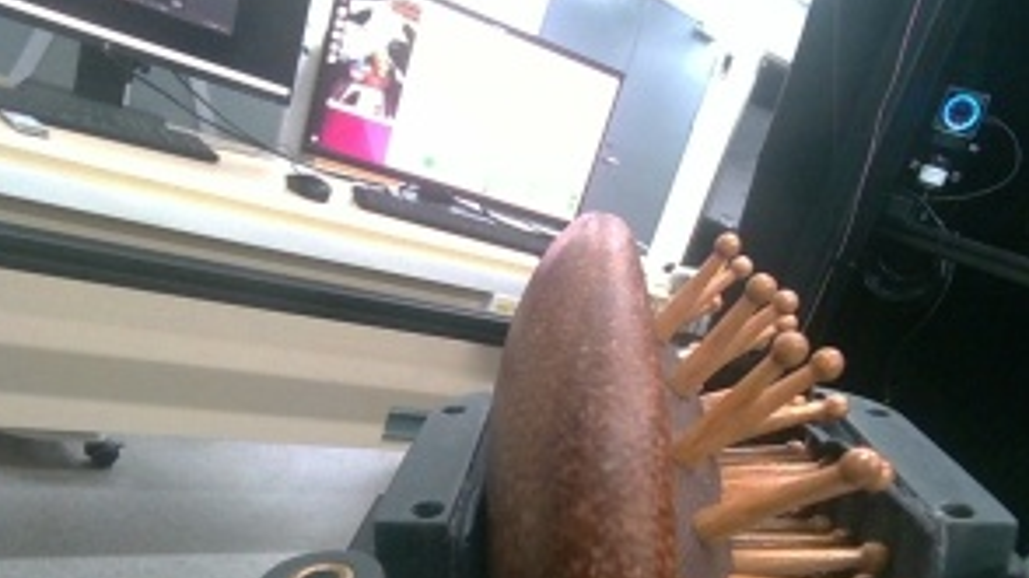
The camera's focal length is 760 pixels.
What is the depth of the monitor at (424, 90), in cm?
158.4
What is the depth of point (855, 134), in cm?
125.0
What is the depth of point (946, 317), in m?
1.33
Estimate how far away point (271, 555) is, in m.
1.57
